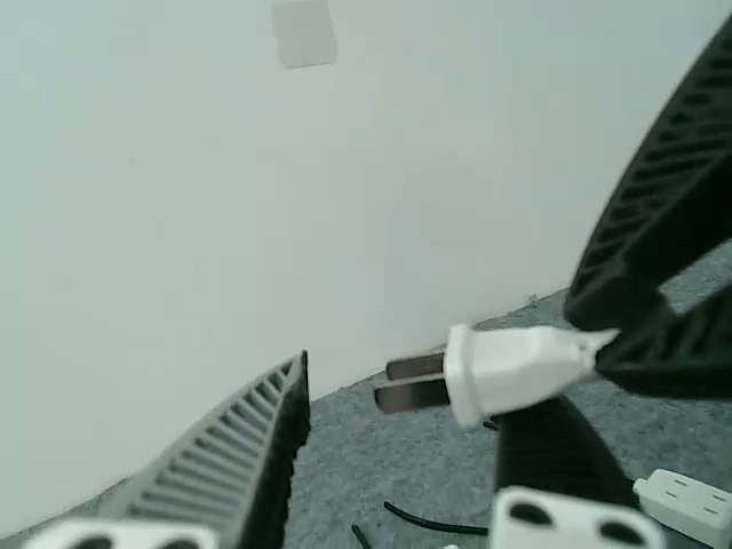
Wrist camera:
The range from the camera to pixel [415, 78] is 53.9 centimeters.
The vector from pixel [207, 269] to pixel [593, 311] has a length of 44.0 centimeters.
From the camera, pixel [637, 119] is more distant than pixel [207, 269] by 16.1 centimeters.
In the depth comparison of pixel [683, 21] and pixel [432, 464], the closer one is pixel [432, 464].
A string stretched from pixel [683, 21] to pixel [637, 119] would measure 13.9 centimeters.
